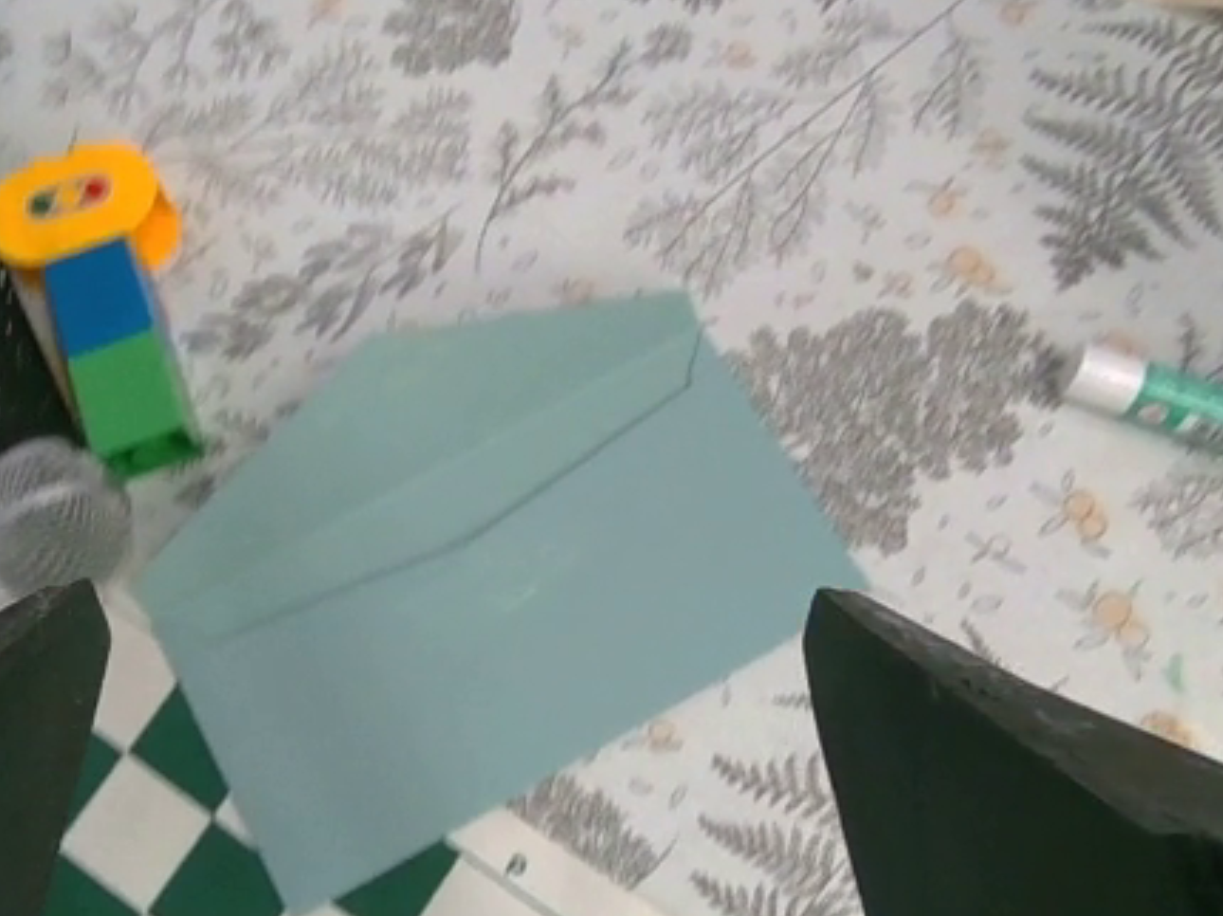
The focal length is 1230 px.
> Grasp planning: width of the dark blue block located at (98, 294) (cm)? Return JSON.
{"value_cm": 3}
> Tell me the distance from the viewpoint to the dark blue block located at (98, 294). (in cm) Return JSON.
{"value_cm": 42}
